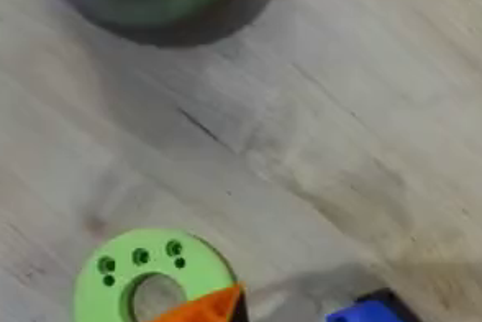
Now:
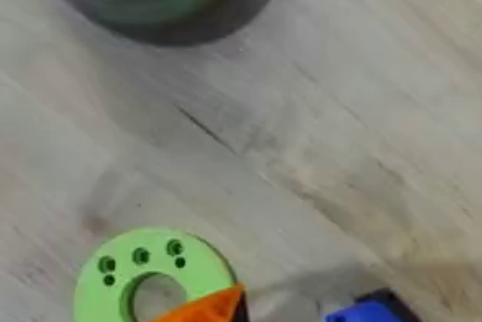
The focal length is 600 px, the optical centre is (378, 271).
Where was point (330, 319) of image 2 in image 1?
[330, 319]
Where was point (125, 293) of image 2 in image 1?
[125, 293]
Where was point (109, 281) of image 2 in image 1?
[108, 281]
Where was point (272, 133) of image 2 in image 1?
[272, 134]
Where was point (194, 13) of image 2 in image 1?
[194, 14]
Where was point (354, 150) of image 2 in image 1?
[354, 150]
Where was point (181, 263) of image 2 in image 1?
[180, 263]
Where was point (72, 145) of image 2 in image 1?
[73, 146]
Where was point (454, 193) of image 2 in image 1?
[454, 193]
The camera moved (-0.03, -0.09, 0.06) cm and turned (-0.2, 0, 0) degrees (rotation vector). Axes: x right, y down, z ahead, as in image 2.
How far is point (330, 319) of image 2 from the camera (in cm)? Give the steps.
Same point in image 1: (330, 319)
Lens distortion: small
Without the rotation = (330, 319) rotated by (0.2, 0, 0) degrees = (330, 317)
Disparity in y = 317 - 319 = -2 px, too small to triangulate
Depth by eye ≈ 34.7 cm
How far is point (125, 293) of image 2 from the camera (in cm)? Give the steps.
Same point in image 1: (125, 293)
Lens distortion: small
Without the rotation = (125, 293) rotated by (0.2, 0, 0) degrees = (125, 291)
Disparity in y = 291 - 293 = -2 px, too small to triangulate
Depth by eye ≈ 34.6 cm
